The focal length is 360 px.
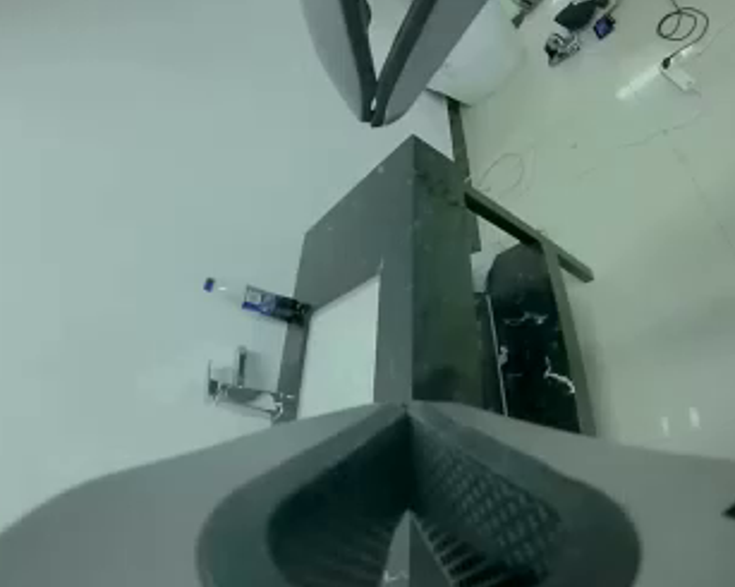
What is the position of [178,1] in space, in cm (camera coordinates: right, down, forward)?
(-88.0, -123.1, 118.7)

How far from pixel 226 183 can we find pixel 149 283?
16.16 inches

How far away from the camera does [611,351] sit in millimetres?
1209

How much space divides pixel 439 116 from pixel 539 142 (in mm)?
705

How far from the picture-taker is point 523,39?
1990 millimetres

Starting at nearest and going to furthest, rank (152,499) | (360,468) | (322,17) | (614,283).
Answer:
(152,499) → (360,468) → (322,17) → (614,283)

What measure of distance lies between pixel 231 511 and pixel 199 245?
1.06 m

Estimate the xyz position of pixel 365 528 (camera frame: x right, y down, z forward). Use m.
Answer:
(-0.002, 0.064, 0.093)

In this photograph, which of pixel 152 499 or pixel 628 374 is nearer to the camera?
pixel 152 499

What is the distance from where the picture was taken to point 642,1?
125.1 cm

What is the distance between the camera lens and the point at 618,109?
1.34 meters

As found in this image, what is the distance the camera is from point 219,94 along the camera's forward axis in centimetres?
118.4

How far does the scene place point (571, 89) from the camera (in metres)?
1.60

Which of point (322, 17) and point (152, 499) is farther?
point (322, 17)

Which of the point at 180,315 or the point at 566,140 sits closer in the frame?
the point at 180,315

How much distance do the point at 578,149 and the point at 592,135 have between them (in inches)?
4.05

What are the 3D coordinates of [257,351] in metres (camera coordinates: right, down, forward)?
(-0.306, 0.164, 1.012)

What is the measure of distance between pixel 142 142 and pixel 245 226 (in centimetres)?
42.3

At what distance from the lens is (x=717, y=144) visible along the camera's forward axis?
95.3 centimetres

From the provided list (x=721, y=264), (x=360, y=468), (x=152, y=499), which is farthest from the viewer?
(x=721, y=264)

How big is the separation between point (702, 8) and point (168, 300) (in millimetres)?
2559

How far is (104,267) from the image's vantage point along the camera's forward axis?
839mm

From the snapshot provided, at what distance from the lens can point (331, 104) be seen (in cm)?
152.2
